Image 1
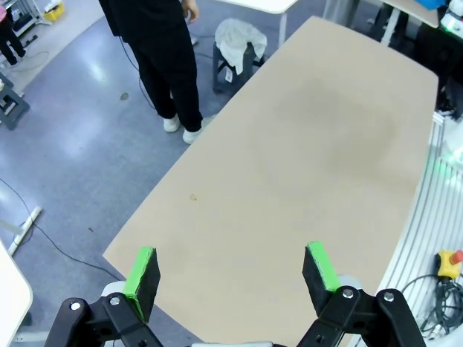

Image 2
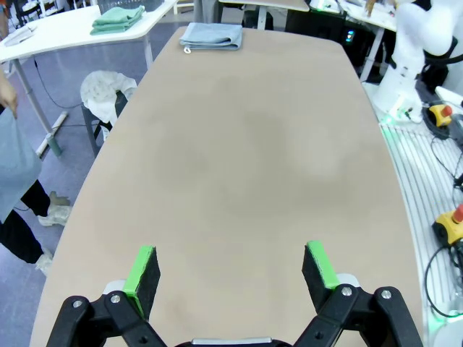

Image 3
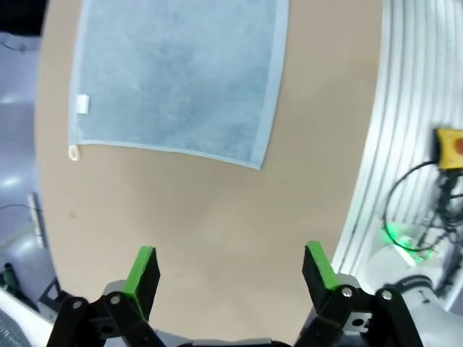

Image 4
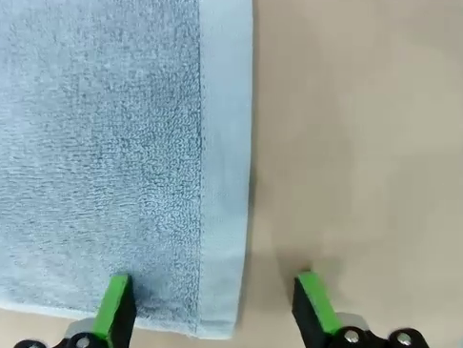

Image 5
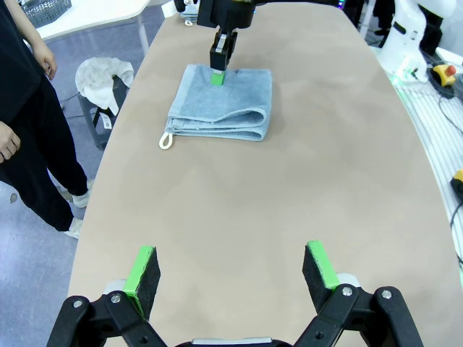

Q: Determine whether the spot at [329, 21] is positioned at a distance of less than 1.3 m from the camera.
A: Yes
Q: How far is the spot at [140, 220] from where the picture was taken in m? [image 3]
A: 0.44 m
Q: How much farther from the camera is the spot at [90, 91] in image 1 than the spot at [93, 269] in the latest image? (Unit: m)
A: 1.85 m
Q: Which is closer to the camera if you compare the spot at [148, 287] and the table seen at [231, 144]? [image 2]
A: The spot at [148, 287]
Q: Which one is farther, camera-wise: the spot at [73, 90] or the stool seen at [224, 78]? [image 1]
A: The spot at [73, 90]
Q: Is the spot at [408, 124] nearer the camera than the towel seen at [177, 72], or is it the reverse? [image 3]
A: The towel seen at [177, 72]
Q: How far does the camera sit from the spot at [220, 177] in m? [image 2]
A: 0.45 m
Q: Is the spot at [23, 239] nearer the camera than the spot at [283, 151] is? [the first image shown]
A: No
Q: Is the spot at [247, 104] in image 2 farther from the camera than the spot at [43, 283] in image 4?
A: Yes
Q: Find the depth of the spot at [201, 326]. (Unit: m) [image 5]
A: 0.28 m
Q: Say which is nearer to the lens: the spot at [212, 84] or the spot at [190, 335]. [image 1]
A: The spot at [190, 335]
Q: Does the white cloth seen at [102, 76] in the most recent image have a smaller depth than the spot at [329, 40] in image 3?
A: No
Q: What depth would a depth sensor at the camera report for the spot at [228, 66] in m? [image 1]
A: 1.72 m
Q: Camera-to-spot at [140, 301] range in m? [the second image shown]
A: 0.10 m
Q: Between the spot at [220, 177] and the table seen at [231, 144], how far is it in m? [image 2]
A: 0.08 m
